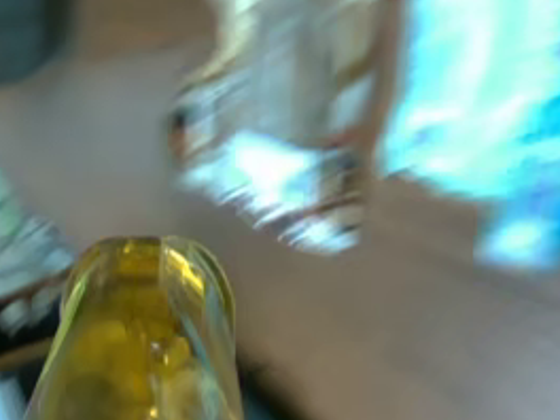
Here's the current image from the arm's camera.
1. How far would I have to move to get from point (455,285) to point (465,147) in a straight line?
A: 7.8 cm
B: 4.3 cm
A
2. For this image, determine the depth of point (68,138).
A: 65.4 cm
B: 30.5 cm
A
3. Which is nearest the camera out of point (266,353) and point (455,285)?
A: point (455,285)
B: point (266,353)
A
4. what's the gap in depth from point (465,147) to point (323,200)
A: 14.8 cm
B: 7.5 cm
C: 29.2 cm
B
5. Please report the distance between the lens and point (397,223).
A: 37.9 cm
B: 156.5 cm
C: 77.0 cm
A
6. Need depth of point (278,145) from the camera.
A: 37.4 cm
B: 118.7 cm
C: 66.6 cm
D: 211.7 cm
A
